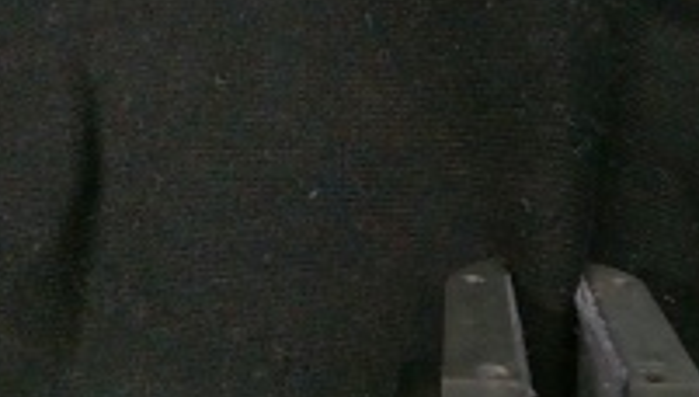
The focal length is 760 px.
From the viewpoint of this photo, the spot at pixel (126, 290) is 110 millimetres away.
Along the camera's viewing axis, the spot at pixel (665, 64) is 96 millimetres out.
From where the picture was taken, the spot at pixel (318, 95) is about 104 millimetres away.
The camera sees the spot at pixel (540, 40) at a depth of 94 millimetres.
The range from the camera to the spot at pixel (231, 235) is 104 millimetres.
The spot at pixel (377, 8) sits 103 millimetres from the camera.
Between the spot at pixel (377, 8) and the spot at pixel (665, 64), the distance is 39 millimetres.
